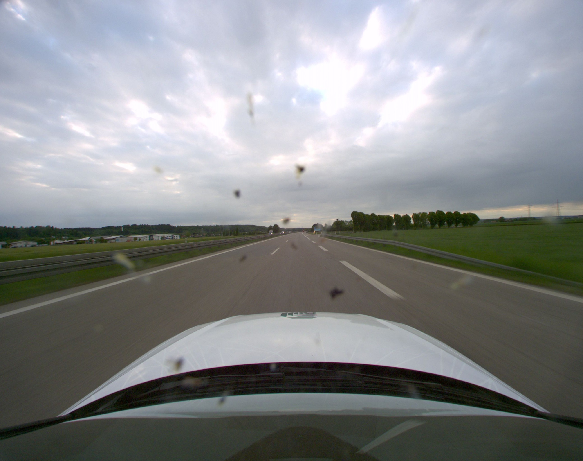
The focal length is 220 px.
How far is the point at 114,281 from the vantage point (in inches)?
280

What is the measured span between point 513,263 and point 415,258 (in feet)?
14.1

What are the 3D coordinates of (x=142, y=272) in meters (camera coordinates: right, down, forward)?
(-6.14, 1.72, 8.77)

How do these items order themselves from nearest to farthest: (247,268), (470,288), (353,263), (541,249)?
(470,288) < (247,268) < (353,263) < (541,249)

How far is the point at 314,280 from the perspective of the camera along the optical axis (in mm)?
6746

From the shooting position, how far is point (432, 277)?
22.2 feet

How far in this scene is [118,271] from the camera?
28.2ft

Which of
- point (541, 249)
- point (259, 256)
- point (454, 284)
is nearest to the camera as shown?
point (454, 284)

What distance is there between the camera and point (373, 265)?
9.28 meters

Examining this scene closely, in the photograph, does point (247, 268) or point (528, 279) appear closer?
point (528, 279)

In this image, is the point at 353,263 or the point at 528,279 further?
the point at 353,263

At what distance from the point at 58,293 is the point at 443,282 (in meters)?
10.5

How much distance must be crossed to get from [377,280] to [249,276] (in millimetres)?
4105

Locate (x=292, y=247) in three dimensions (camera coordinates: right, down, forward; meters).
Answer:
(-0.26, 1.72, 20.37)

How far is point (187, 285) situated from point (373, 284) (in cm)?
538

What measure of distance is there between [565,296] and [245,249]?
17481 millimetres

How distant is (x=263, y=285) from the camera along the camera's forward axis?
248 inches

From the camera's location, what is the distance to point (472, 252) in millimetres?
10883

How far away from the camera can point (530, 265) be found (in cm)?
660

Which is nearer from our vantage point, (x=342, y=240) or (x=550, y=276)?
(x=550, y=276)

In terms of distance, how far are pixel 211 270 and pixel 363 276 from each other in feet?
19.7

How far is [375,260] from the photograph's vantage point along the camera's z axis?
11.1 metres

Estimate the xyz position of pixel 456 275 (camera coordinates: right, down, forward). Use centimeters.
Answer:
(517, 148, 702)
